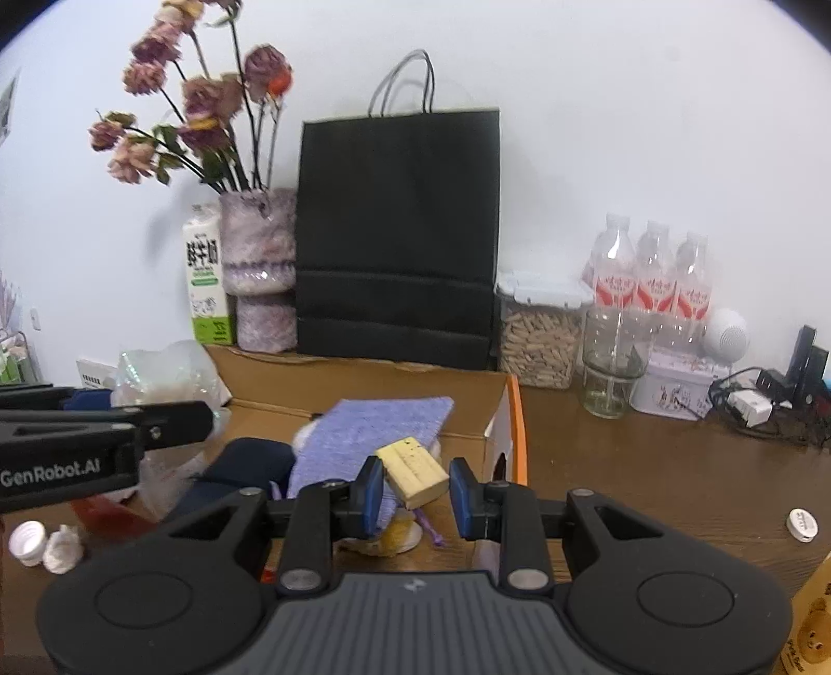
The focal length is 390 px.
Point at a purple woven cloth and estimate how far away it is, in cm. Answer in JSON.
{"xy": [353, 430], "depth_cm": 26.8}
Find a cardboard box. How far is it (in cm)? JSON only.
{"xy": [278, 394], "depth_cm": 38.8}
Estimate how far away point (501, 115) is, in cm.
43.0
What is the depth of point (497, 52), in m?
0.387
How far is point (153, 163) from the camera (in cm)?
38.8
